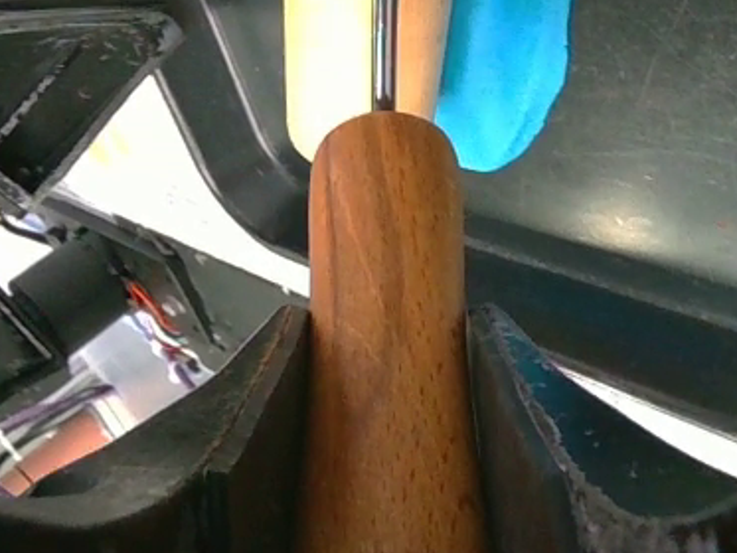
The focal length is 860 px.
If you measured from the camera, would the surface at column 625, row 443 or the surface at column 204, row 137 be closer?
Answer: The surface at column 625, row 443 is in front.
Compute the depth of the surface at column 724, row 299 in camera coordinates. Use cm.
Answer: 21.9 centimeters from the camera.
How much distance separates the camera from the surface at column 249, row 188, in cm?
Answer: Roughly 34.4 centimeters.
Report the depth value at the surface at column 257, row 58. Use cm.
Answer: The surface at column 257, row 58 sits about 30.6 centimeters away.
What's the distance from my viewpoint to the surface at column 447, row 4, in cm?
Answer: About 19.2 centimeters from the camera.
